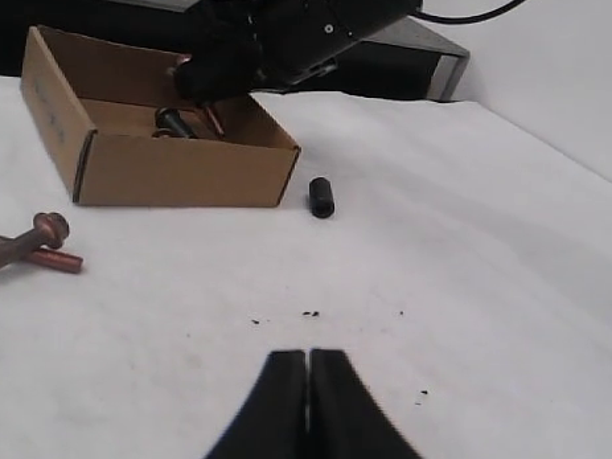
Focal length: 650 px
Q1. Estimate, in the real 3D scene, the distance from the surface at column 138, row 285 to the surface at column 335, row 343. (Unit: millimetres) A rough figure will do. Use a full sentence.
A1. The distance of the surface at column 138, row 285 from the surface at column 335, row 343 is about 114 mm.

Q2. Estimate the distance from the camera to the surface at column 487, row 44. (Unit: millimetres) A rough figure will do. Use a full sentence.
A2. The surface at column 487, row 44 appears at a camera distance of 946 mm.

Q3. please estimate depth for the surface at column 138, row 285
(Unit: millimetres) A rough figure will do. Use a full sentence.
A3. The surface at column 138, row 285 lies at roughly 353 mm from the camera.

Q4. Tell me the distance from the viewpoint to the surface at column 242, row 183. (Unit: millimetres) A rough figure will do. Use a full sentence.
A4. From the viewpoint of this photo, the surface at column 242, row 183 is 444 mm away.

Q5. Find the depth of the surface at column 335, row 343. (Unit: millimetres) A rough figure will do. Use a full sentence.
A5. The surface at column 335, row 343 lies at roughly 369 mm from the camera.

Q6. Depth reading at the surface at column 262, row 237? (Unit: millimetres) A rough figure will do. Use a full sentence.
A6. Along the camera's viewing axis, the surface at column 262, row 237 is 435 mm out.

Q7. Tell me the distance from the viewpoint to the surface at column 202, row 40. (Unit: millimetres) A rough figure will do. Use a full sentence.
A7. The surface at column 202, row 40 sits 448 mm from the camera.

